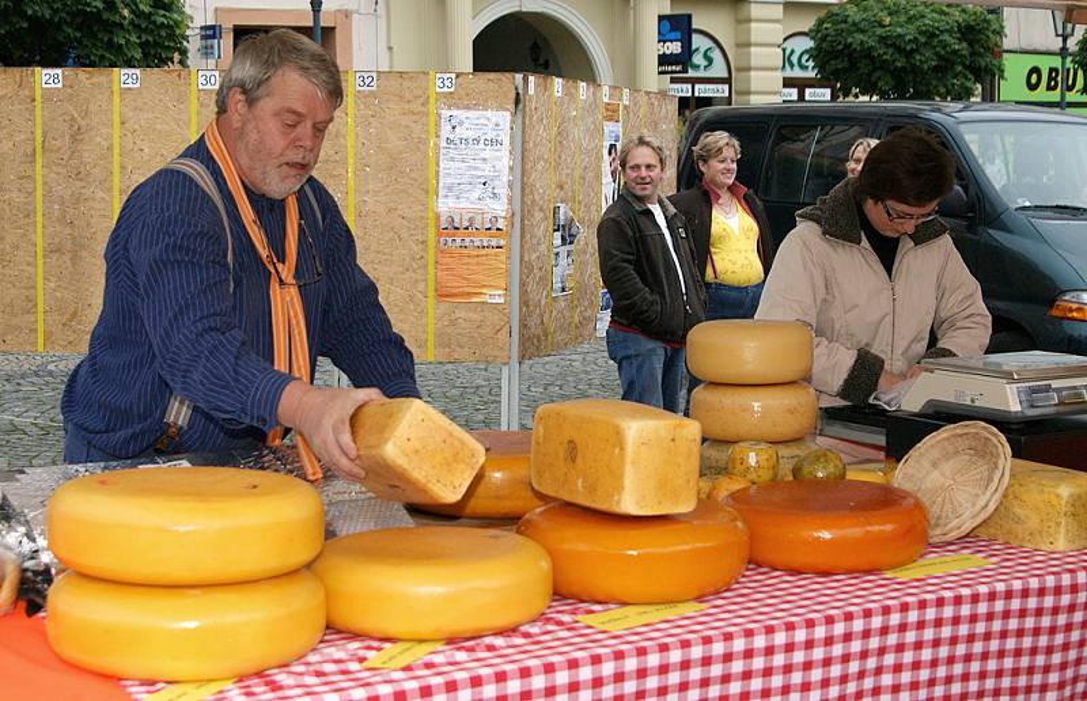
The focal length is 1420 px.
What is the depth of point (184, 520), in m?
1.882
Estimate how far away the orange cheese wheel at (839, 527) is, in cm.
237.1
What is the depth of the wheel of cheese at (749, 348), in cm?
301.2
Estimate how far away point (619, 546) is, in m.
2.180
